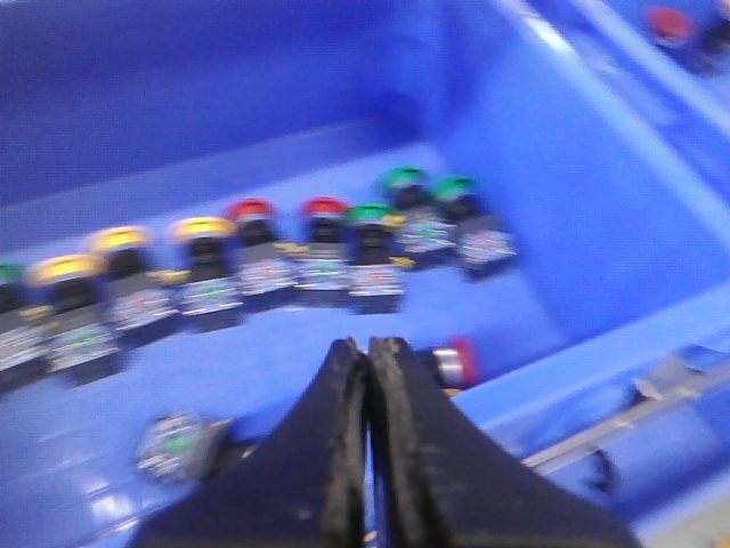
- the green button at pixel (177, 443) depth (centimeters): 32.0
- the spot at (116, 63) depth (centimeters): 36.2
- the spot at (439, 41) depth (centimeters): 42.8
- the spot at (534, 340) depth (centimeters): 37.7
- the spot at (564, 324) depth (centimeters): 38.3
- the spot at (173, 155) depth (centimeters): 44.1
